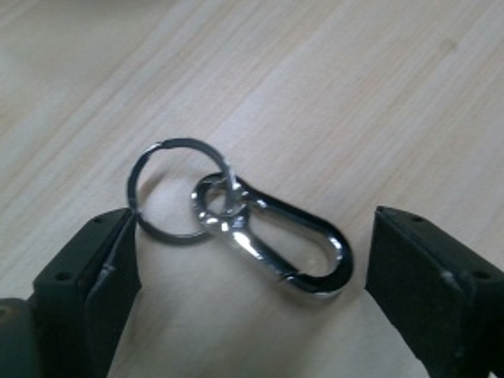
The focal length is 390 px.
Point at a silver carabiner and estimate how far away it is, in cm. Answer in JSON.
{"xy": [228, 224], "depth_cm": 11.3}
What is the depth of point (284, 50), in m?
0.13
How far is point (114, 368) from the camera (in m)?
0.10
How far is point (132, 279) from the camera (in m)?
0.09
